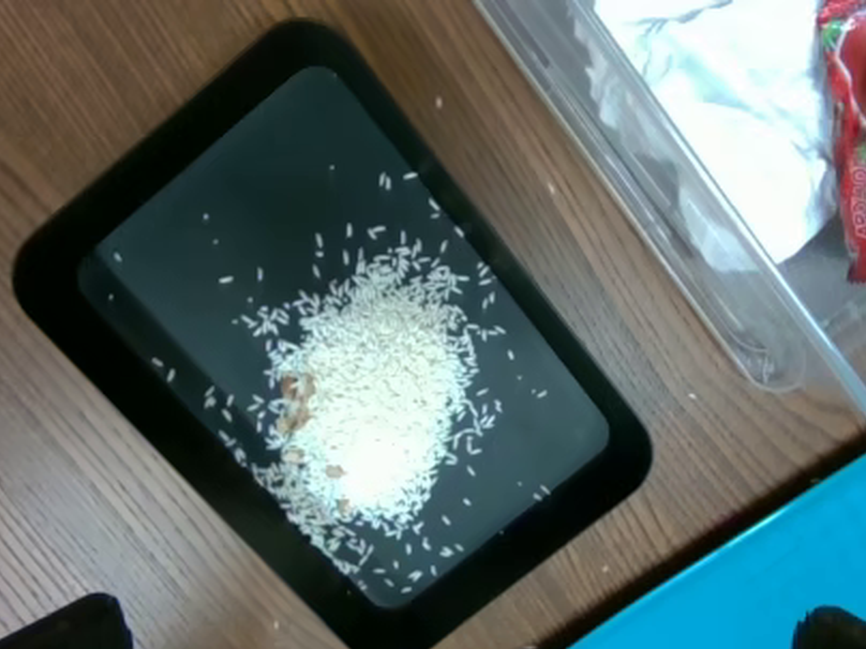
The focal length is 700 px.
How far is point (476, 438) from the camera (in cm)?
37.8
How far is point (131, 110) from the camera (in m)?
0.331
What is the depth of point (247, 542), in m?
0.379
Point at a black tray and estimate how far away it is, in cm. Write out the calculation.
Location: (236, 191)
Edge pixels: (151, 136), (524, 570)
Span in pixels = sqrt((524 - 151)^2 + (570 - 136)^2) = 572 px
True span ≈ 29.5 cm
Depth = focal length * true span / span in pixels = 700 * 29.5 / 572 = 36.1 cm
